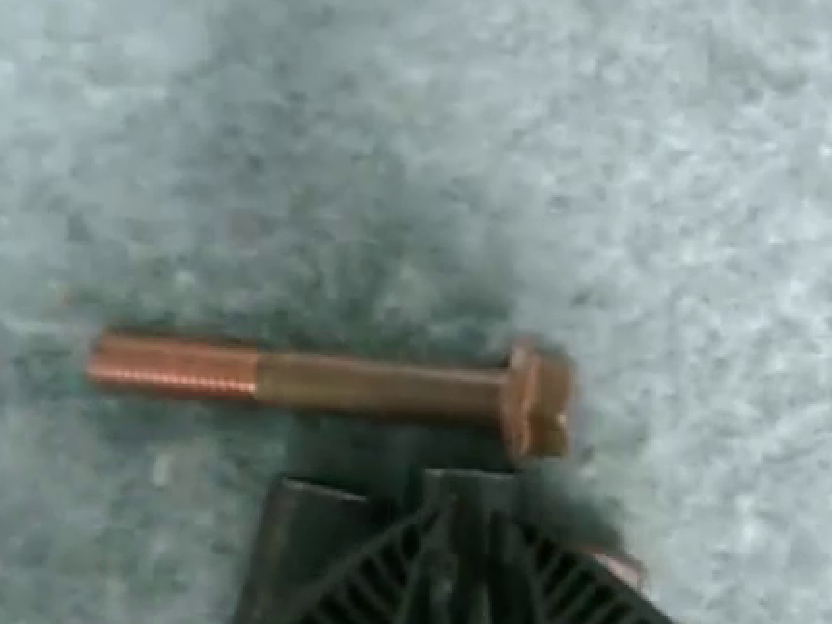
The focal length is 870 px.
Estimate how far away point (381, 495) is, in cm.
13.0
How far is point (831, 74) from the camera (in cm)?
13.8
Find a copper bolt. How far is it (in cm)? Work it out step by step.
Pixel: (331, 379)
Edge pixels: (114, 389), (571, 401)
Apparent size = √((571 - 114)² + (401 - 389)²) = 457 px
Actual size ≈ 6.5 cm
Depth = focal length · actual size / apparent size = 870 · 6.5 / 457 = 12.4 cm
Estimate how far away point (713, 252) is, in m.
0.135
